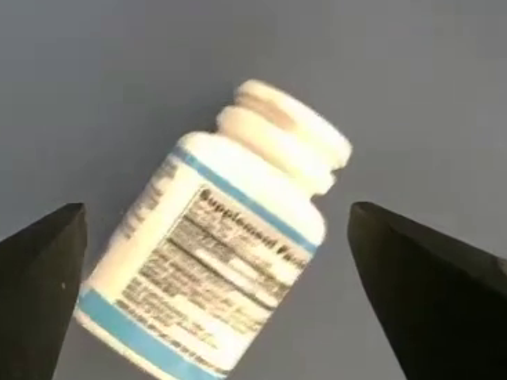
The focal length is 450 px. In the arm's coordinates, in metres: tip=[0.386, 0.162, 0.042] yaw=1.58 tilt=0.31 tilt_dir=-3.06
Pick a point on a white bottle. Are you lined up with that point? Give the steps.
White bottle: pixel (218, 236)
Spot straight below the gripper: (230, 222)
Error right in the picture: about -0.003 m
Error up in the picture: about -0.003 m
Picture right, in the arm's axes = (cos(yaw), sin(yaw)) = (cos(1.58), sin(1.58)) = (-0.009, 1.000)
Picture up, in the arm's axes = (-sin(yaw), cos(yaw)) = (-1.000, -0.009)
Move = error right * picture right + error up * picture up = -0.003 * (-0.009, 1.000) + (-0.003) * (-1.000, -0.009) = (0.003, -0.003) m
Goal = tip + move = (0.386, 0.162) + (0.003, -0.003) = (0.389, 0.159) m
Distance to move = sqrt(0.003^2 + (-0.003)^2) = 0.004 m
Lined up (within 0.02 m)? 0.004 < 0.02, so yes
